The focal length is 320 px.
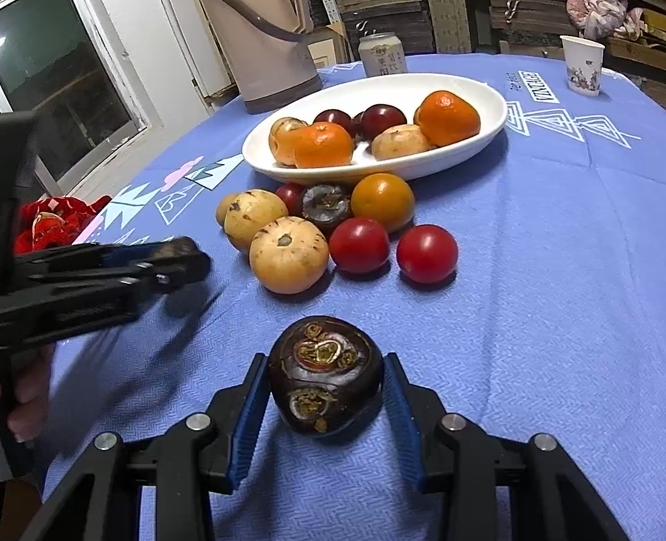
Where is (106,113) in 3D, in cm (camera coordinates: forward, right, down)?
(109.1, -107.4, -76.7)

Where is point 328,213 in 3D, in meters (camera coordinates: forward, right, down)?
(0.197, -0.003, -0.036)

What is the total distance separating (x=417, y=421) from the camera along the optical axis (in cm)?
7.6

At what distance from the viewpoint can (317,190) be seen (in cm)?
20.7

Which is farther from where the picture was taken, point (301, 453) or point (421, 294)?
point (421, 294)

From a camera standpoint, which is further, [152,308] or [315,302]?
[152,308]

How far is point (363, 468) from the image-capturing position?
106mm

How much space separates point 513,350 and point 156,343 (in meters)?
0.210

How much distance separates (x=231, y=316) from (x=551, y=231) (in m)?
0.204

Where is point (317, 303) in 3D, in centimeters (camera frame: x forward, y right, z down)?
(17.4, -0.8, 1.8)

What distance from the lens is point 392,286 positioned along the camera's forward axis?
168 millimetres

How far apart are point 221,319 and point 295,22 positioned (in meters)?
0.532

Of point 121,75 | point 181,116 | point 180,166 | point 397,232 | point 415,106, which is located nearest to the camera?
point 397,232

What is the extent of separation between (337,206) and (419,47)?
4.532ft

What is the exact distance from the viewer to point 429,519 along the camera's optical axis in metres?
0.084

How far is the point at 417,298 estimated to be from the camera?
0.517ft

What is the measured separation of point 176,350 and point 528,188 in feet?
0.859

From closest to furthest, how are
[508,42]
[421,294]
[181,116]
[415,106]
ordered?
[421,294]
[415,106]
[508,42]
[181,116]

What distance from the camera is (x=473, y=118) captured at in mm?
185

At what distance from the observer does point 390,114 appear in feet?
0.765

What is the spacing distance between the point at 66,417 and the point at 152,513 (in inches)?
5.00

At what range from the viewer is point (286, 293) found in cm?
17.4

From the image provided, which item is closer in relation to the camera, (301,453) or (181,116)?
(301,453)
